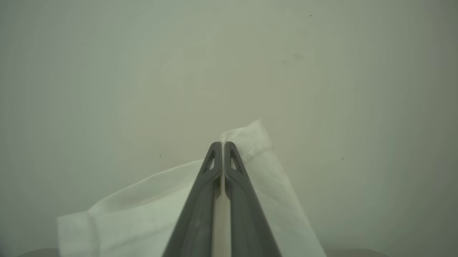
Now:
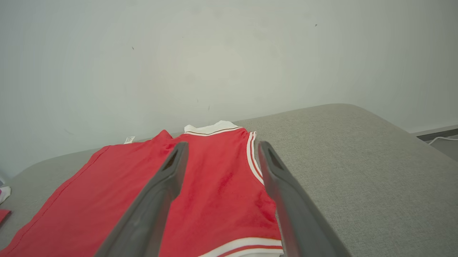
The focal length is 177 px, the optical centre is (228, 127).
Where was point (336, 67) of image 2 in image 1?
[373, 200]
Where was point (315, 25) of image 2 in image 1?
[350, 157]
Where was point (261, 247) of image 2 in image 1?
out of view
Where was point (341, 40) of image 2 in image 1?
[379, 175]
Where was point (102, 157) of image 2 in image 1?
out of view
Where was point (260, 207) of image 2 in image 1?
out of view
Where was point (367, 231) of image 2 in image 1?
out of view
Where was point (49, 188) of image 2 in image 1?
out of view
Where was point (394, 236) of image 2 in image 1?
out of view
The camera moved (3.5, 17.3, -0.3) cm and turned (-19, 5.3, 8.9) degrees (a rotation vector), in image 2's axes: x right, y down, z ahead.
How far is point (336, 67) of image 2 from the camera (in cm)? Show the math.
Same point in image 1: (373, 200)
Lens distortion: too large to triangulate
Depth by eye ≈ 58.5 cm
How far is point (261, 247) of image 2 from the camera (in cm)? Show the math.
Same point in image 1: out of view, so can't triangulate
Depth by eye ≈ 19.4 cm
